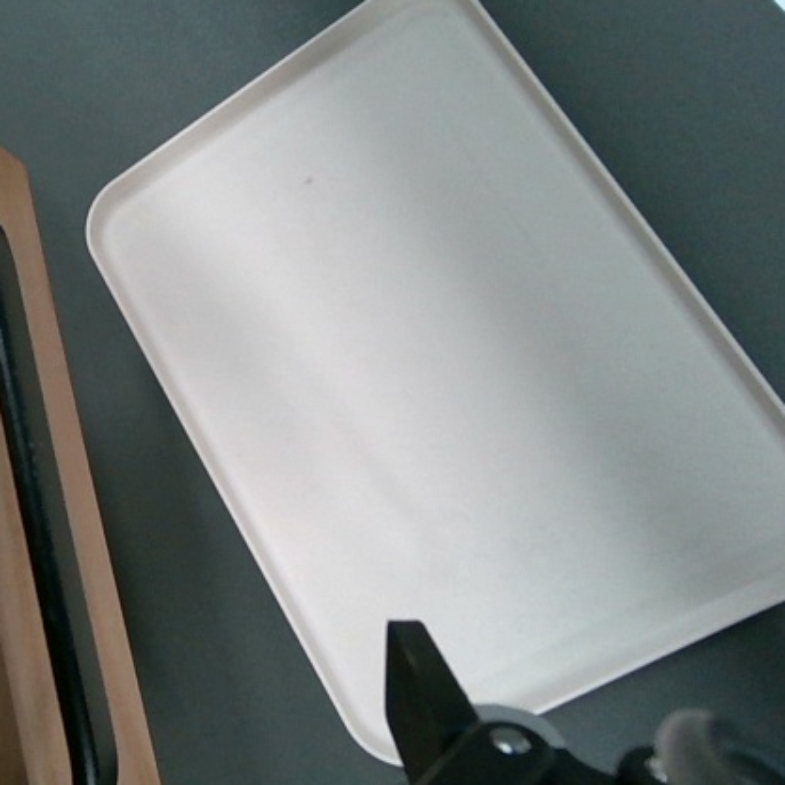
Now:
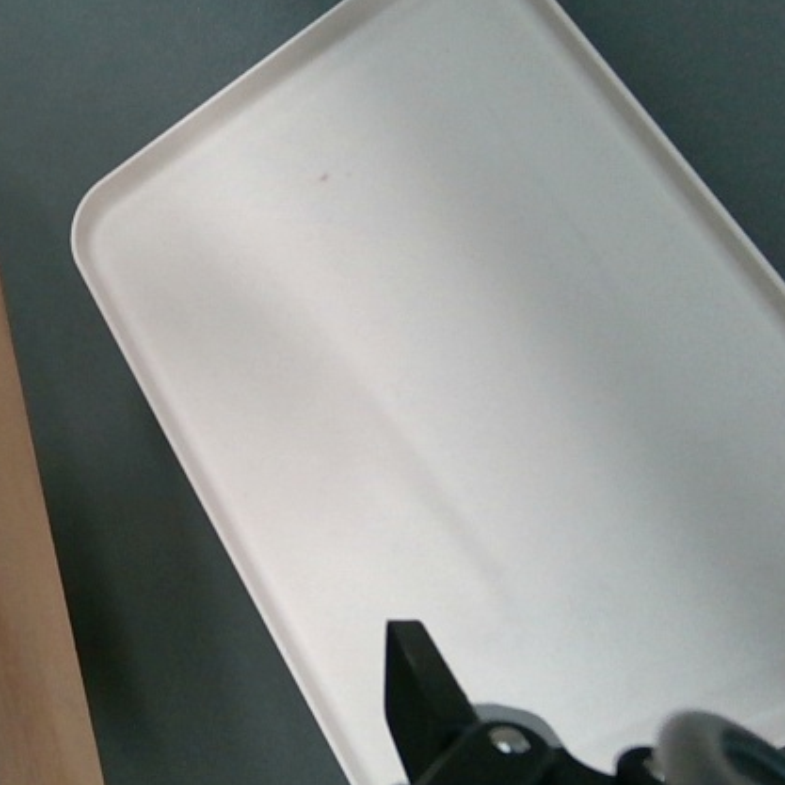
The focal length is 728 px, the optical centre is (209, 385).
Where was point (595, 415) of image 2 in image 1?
[535, 384]
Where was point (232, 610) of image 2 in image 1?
[229, 554]
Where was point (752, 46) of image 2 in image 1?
[663, 78]
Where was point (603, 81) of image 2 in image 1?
[543, 104]
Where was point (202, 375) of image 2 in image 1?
[202, 352]
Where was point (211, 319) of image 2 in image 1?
[211, 303]
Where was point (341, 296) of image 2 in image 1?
[323, 283]
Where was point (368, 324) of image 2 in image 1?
[346, 308]
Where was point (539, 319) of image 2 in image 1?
[489, 303]
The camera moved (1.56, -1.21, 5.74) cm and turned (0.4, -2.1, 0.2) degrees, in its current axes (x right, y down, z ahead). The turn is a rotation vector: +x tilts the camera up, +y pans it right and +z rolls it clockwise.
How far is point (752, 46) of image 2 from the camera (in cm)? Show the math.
In image 1: (663, 78)
Lens distortion: small
Corrected for the turn = (663, 78) rotated by (-0.4, 2.1, -0.2) degrees = (698, 75)
Disparity in x = 698 − 752 = -54 px
Pixels from centre = 698 − 209 = 489 px
Depth = (focal length × move right − pixels from centre × move ahead) ÷ disparity = (728 × 1.56 − 489 × 5.74) ÷ (-54) = (1135.68 − 2806.86) ÷ (-54) = -1671.18 ÷ (-54) = 30.9 cm
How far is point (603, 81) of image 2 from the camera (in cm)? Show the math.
In image 1: (543, 104)
Lens distortion: small
Corrected for the turn = (543, 104) rotated by (-0.4, 2.1, -0.2) degrees = (574, 104)
Disparity in x = 574 − 603 = -29 px
Pixels from centre = 574 − 209 = 365 px
Depth = (focal length × move right − pixels from centre × move ahead) ÷ disparity = (728 × 1.56 − 365 × 5.74) ÷ (-29) = (1135.68 − 2095.1) ÷ (-29) = -959.42 ÷ (-29) = 33.1 cm
